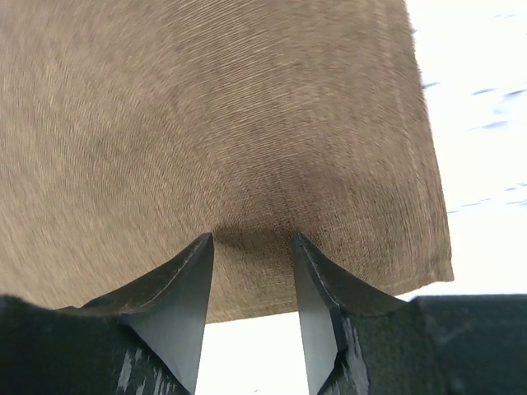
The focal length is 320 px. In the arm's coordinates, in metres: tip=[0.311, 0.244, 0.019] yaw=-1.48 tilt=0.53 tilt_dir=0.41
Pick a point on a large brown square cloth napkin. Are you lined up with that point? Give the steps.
Large brown square cloth napkin: pixel (251, 123)
Spot straight below the gripper: (254, 236)
Offset right in the picture ≈ 0.001 m
Offset up in the picture ≈ 0.053 m
Picture right, in the arm's axes = (cos(yaw), sin(yaw)) = (cos(-1.48), sin(-1.48)) = (0.091, -0.996)
Picture up, in the arm's axes = (-sin(yaw), cos(yaw)) = (0.996, 0.091)
Move = offset right · picture right + offset up · picture up = 0.001 · (0.091, -0.996) + 0.053 · (0.996, 0.091) = (0.053, 0.004) m
Target = tip + move = (0.311, 0.244) + (0.053, 0.004) = (0.364, 0.248) m
Distance to move = √(0.053² + 0.004²) = 0.053 m
Lined up (within 0.02 m)? 0.053 ≥ 0.02, so no
